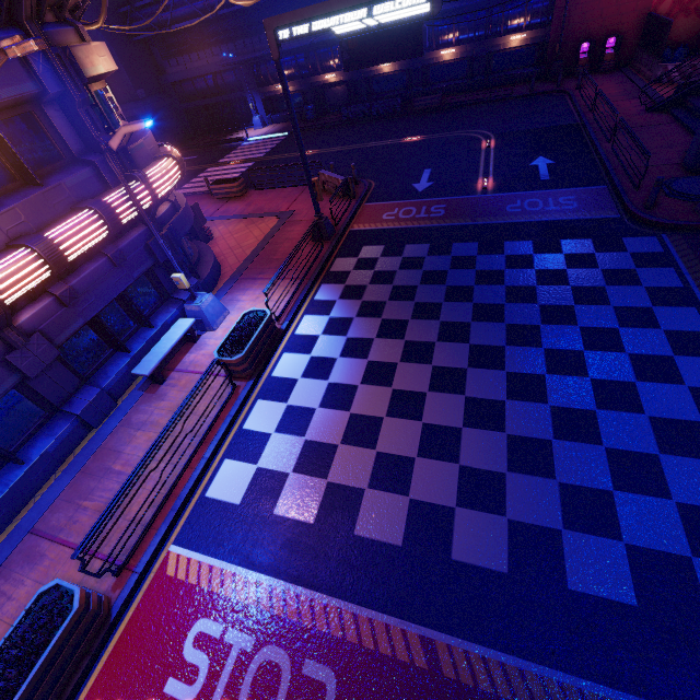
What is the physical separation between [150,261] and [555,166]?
58.9ft

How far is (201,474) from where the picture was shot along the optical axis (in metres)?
8.39

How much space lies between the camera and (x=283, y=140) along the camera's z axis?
30.6 meters

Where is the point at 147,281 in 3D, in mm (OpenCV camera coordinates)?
(-7038, -2371, 12141)

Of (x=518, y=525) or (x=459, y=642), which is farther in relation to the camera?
(x=518, y=525)

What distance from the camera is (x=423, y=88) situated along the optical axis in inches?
1187

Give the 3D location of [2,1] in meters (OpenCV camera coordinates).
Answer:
(-7.33, -7.35, 7.39)

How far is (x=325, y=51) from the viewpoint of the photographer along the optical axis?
30.3m

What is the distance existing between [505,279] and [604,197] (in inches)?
260

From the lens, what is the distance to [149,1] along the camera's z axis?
97.9 ft

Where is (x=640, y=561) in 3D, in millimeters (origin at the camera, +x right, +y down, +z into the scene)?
(4745, 3458, 5719)

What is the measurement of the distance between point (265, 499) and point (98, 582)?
349cm

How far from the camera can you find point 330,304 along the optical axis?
1234 cm

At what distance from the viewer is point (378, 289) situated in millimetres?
12414

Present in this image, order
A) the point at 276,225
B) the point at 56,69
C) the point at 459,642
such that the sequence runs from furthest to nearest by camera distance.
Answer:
the point at 276,225 → the point at 56,69 → the point at 459,642

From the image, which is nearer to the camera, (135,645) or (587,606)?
(587,606)

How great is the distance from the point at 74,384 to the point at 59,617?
6061mm

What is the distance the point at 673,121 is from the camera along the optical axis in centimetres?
1702

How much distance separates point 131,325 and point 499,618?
1254 cm

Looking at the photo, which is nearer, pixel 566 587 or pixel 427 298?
pixel 566 587

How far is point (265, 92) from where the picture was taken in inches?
1324

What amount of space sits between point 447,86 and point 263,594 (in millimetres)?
36548

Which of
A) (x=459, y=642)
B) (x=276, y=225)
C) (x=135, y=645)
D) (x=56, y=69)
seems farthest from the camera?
(x=276, y=225)
